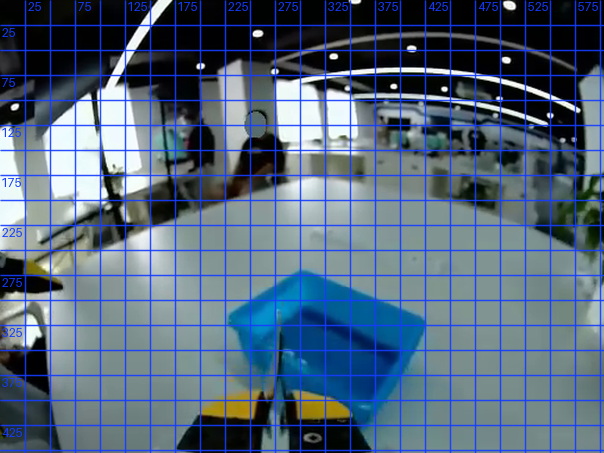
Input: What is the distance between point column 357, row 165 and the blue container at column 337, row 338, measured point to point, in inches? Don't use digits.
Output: one hundred thirty-eight inches
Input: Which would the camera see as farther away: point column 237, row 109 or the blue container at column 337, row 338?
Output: point column 237, row 109
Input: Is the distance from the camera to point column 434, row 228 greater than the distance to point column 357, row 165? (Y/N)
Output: N
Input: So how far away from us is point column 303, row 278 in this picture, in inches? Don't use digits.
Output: twelve inches
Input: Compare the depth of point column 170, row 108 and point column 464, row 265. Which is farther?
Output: point column 170, row 108
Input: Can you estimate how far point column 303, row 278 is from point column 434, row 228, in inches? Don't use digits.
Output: eighteen inches
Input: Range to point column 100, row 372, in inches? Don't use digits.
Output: seven inches
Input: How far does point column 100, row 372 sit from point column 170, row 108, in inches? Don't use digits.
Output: seventy-six inches
